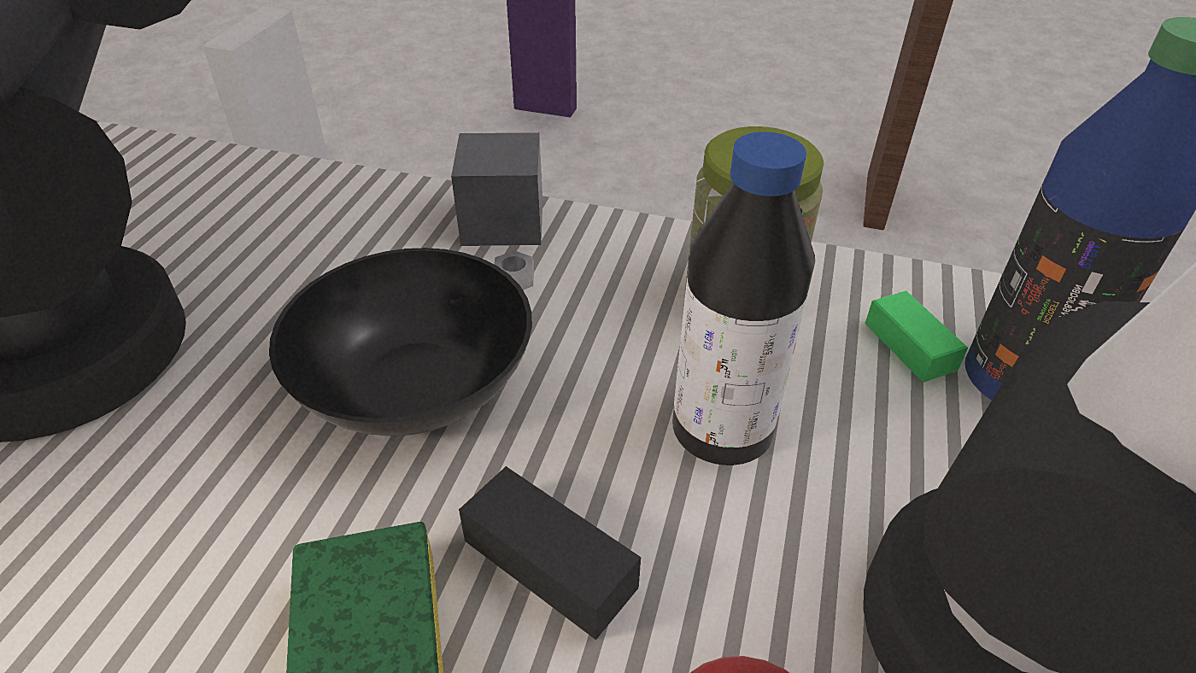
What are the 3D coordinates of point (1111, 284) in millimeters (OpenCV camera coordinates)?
(251, -25, 393)

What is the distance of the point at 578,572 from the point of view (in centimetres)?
35.5

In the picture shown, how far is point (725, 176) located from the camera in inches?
17.49

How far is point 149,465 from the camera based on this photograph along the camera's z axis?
1.410ft

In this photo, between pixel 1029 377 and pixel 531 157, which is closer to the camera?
pixel 1029 377

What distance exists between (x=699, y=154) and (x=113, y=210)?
6.195ft

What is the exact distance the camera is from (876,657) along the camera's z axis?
35.1cm

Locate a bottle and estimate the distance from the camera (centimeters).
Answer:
(1101, 209), 37.3 centimeters

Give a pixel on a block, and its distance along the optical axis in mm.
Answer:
(551, 551), 363 mm

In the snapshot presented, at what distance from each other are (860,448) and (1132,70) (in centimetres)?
280.9

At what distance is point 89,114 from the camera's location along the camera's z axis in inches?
91.74

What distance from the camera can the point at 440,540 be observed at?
397mm

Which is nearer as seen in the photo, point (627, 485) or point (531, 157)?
point (627, 485)

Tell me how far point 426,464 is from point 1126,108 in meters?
0.377

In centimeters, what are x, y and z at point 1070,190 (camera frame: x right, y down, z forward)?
(22.4, -6.9, 38.2)

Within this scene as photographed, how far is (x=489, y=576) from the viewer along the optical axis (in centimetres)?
38.3

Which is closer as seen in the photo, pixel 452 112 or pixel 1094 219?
pixel 1094 219

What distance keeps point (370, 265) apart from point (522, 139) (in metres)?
0.151

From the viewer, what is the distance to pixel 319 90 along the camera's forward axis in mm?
2449
